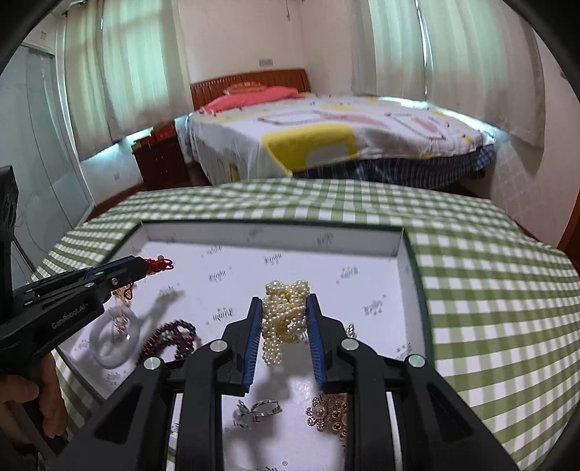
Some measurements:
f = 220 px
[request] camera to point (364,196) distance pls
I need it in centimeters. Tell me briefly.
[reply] The camera sees point (364,196) at a depth of 34.6 centimeters.
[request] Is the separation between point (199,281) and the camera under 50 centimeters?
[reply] yes
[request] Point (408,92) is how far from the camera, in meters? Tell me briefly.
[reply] In this image, the depth of point (408,92) is roughly 1.095 meters.
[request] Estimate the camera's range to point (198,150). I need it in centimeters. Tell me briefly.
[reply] Along the camera's viewing axis, point (198,150) is 133.9 centimeters out.
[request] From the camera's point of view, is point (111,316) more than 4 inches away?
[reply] yes
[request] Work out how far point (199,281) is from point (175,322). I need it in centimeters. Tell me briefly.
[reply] A straight line from point (199,281) to point (175,322) would be 6.1 centimeters long.
